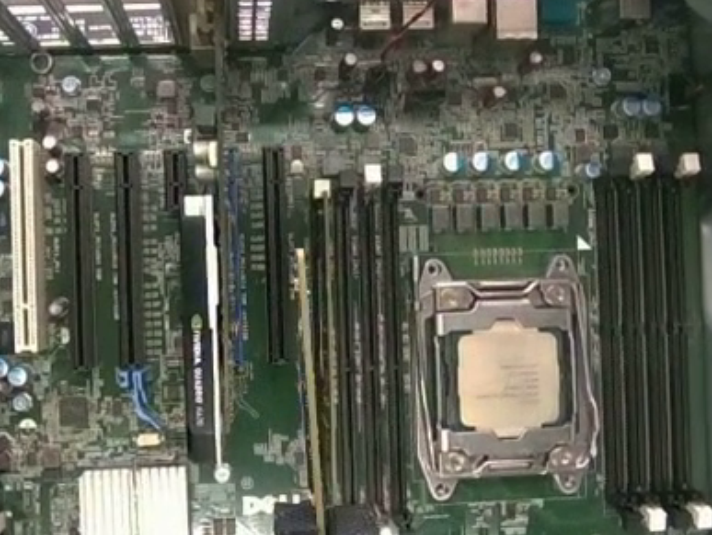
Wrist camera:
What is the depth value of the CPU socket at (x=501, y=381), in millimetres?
Around 315 millimetres.
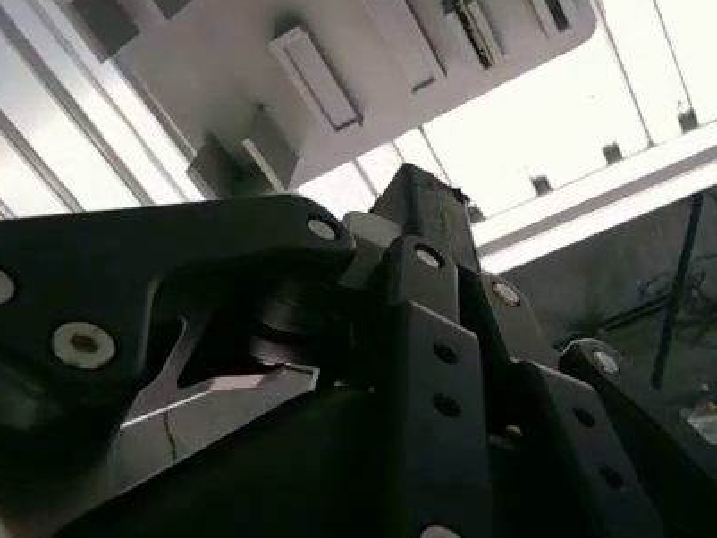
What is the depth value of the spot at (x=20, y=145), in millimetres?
Around 387 millimetres.
